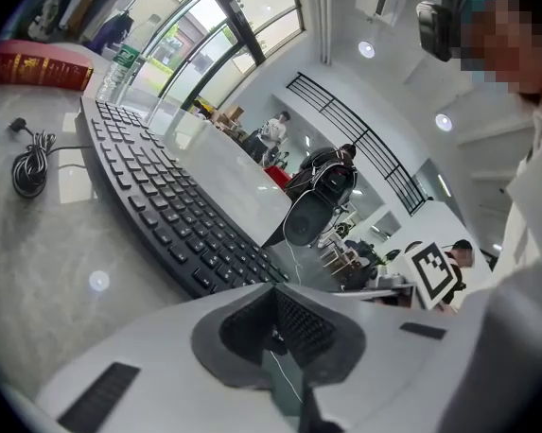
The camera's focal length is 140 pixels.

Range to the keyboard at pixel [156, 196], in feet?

0.4

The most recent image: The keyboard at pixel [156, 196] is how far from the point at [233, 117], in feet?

14.0

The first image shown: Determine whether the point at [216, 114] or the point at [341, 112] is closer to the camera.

point at [216, 114]

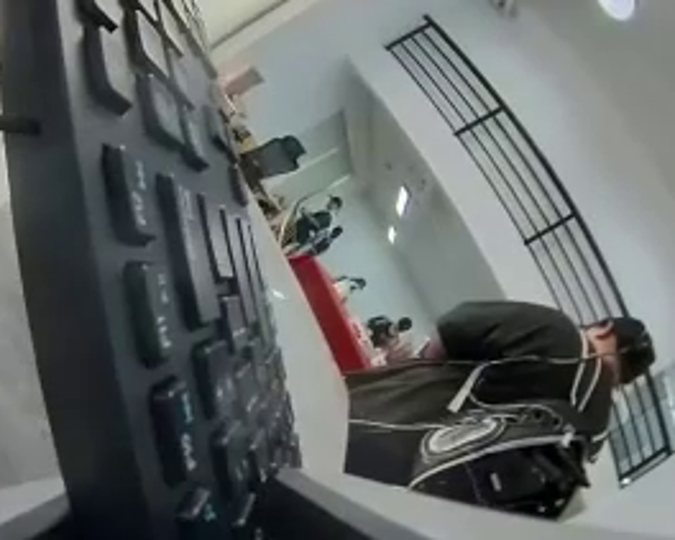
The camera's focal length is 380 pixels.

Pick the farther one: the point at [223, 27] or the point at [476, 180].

point at [476, 180]

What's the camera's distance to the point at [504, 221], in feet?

14.8

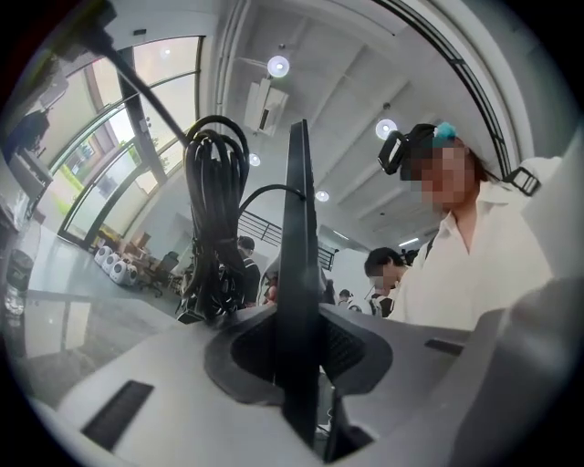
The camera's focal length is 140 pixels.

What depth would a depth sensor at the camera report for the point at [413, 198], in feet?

16.6

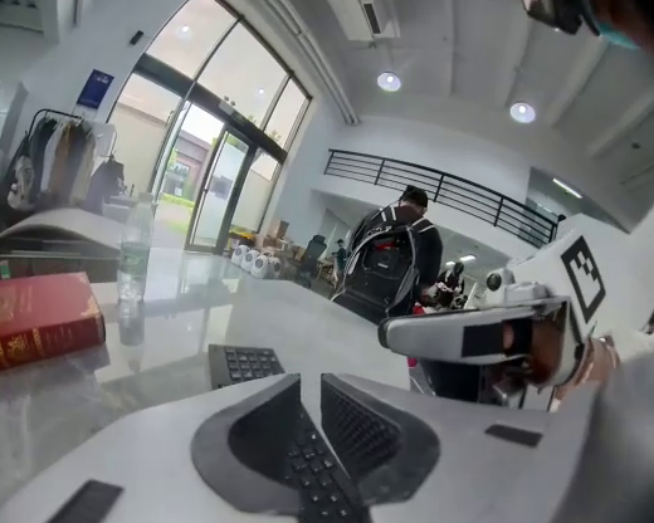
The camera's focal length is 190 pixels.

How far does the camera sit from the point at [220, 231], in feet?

11.4

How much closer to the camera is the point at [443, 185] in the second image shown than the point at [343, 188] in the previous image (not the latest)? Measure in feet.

4.4

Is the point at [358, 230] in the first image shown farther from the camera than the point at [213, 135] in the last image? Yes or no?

yes

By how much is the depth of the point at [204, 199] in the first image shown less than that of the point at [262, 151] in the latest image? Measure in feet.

11.7

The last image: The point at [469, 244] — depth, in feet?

12.9

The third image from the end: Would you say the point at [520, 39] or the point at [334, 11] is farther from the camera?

point at [520, 39]

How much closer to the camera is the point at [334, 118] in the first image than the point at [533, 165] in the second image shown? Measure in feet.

3.2

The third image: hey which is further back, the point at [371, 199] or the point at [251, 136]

point at [371, 199]

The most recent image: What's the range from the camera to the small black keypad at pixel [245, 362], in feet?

0.8

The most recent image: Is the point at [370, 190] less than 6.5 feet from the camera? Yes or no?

no

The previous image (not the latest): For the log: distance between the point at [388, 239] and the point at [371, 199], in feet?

11.5

